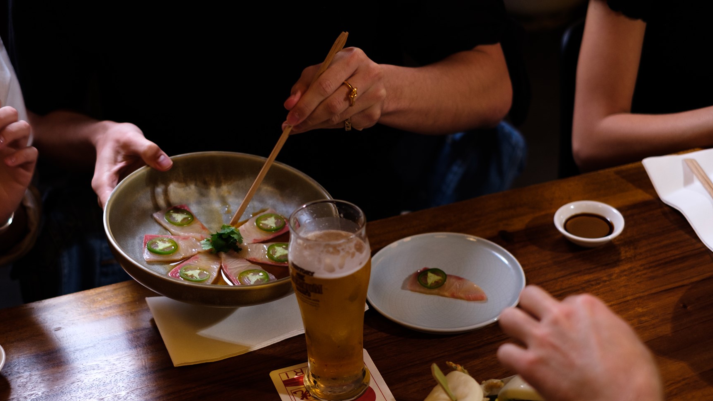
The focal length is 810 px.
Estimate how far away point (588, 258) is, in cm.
83.9
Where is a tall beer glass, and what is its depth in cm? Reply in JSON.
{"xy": [331, 295], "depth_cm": 64.6}
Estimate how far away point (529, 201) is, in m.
0.92
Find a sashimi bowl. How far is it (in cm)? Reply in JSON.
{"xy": [206, 205], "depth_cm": 88.1}
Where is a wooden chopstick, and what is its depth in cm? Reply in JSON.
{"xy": [285, 135], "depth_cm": 79.7}
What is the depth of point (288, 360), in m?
0.75
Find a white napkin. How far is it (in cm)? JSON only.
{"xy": [222, 329], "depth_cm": 78.5}
